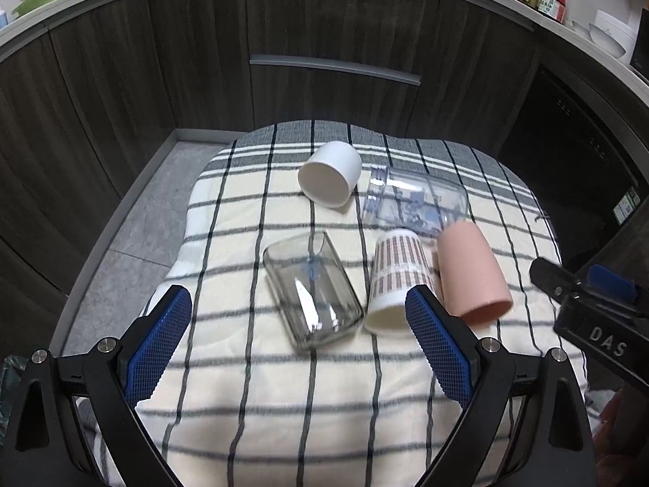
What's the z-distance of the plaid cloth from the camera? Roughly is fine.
It's 20 centimeters away.
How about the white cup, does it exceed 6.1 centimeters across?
yes
